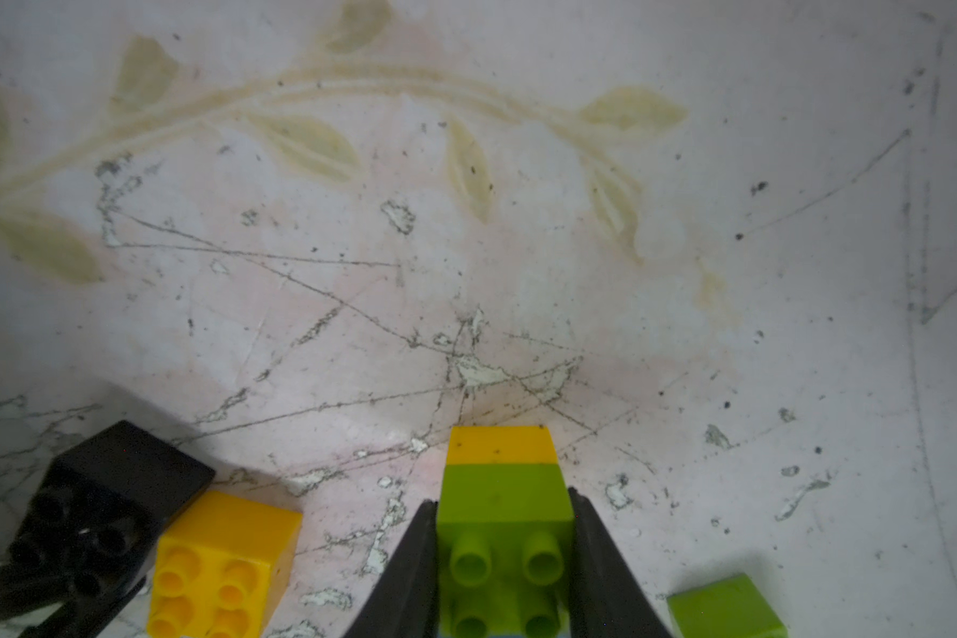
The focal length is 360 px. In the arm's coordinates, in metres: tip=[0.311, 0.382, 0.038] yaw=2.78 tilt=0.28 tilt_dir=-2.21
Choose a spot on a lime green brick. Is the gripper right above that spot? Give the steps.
Lime green brick: at (723, 613)
Spot straight below the gripper: (500, 523)
Offset right in the picture ≈ 0.080 m
Offset up in the picture ≈ -0.051 m
Picture right, in the arm's axes = (cos(yaw), sin(yaw)) = (cos(2.78), sin(2.78)) = (-0.935, 0.354)
Picture up, in the arm's axes = (-sin(yaw), cos(yaw)) = (-0.354, -0.935)
Move = offset right * picture right + offset up * picture up = 0.080 * (-0.935, 0.354) + (-0.051) * (-0.354, -0.935) = (-0.057, 0.076) m
New position = tip + move = (0.311, 0.382) + (-0.057, 0.076) = (0.254, 0.458) m
Distance to move = sqrt((-0.057)^2 + 0.076^2) = 0.095 m
Lined up (within 0.02 m)? 0.095 >= 0.02, so no
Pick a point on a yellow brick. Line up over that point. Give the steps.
Yellow brick: at (480, 445)
Spot straight below the gripper: (500, 523)
Offset right in the picture ≈ -0.005 m
Offset up in the picture ≈ 0.012 m
Picture right, in the arm's axes = (cos(yaw), sin(yaw)) = (cos(2.78), sin(2.78)) = (-0.935, 0.354)
Picture up, in the arm's axes = (-sin(yaw), cos(yaw)) = (-0.354, -0.935)
Move = offset right * picture right + offset up * picture up = -0.005 * (-0.935, 0.354) + 0.012 * (-0.354, -0.935) = (0.000, -0.013) m
New position = tip + move = (0.311, 0.382) + (0.000, -0.013) = (0.311, 0.369) m
Distance to move = sqrt(0.000^2 + (-0.013)^2) = 0.013 m
Lined up before the move (within 0.02 m)? 0.013 < 0.02, so yes
